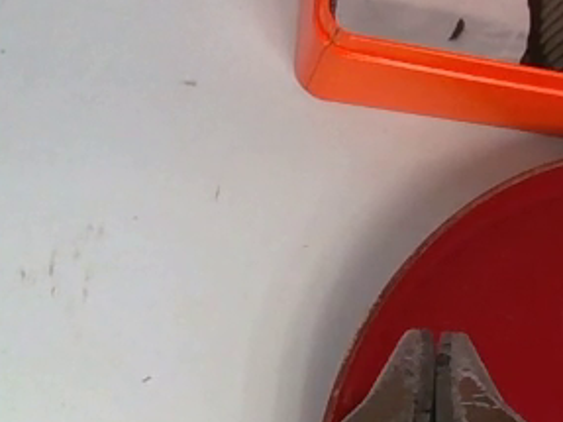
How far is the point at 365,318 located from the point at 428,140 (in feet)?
0.299

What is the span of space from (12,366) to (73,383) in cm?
2.2

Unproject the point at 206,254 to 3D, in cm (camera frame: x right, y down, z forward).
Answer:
(-2.7, 1.7, 34.1)

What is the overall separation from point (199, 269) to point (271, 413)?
0.062 metres

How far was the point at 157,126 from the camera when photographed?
0.350 meters

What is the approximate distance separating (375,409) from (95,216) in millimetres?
249

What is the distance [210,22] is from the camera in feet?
1.188

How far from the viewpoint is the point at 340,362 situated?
0.338 meters

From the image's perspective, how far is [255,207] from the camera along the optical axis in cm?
34.8

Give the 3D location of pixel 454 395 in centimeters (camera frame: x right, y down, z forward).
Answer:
(2.3, 2.4, 10.8)

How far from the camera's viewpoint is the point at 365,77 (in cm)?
33.2

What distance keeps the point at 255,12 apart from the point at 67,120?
0.288ft

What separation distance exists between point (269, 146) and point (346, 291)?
6.7 centimetres

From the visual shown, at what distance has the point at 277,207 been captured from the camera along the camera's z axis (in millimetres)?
349

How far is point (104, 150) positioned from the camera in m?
0.346

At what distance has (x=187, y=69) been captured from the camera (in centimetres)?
35.7

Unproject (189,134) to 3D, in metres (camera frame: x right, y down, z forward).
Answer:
(-0.035, -0.030, 0.351)

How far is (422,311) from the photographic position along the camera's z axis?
33.9 centimetres
